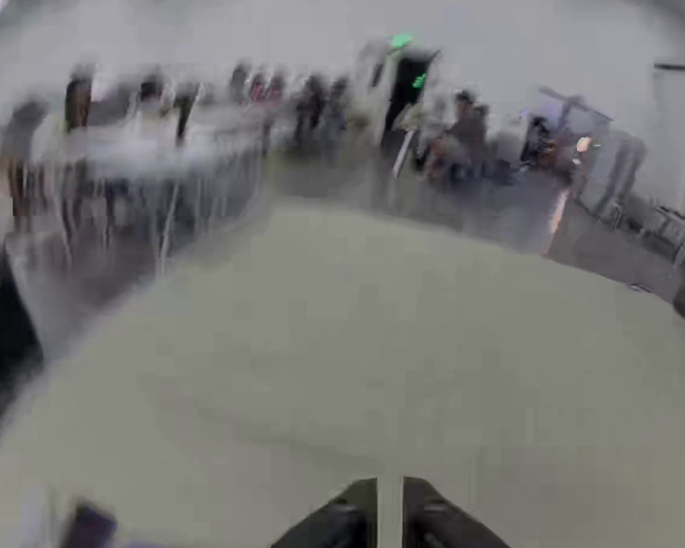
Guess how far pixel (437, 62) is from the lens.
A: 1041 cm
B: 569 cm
B: 569 cm
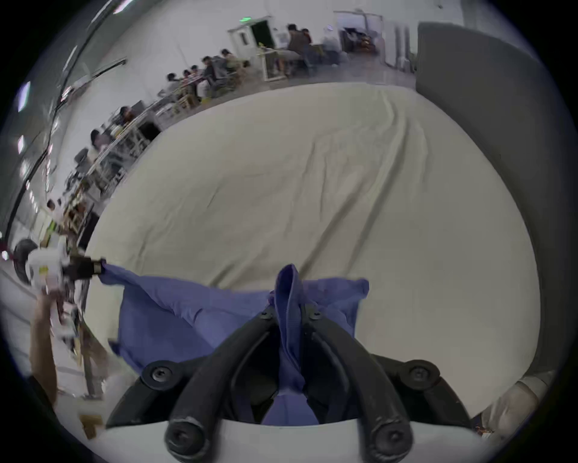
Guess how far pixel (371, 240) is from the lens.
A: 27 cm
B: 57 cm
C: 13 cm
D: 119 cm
A: 27 cm
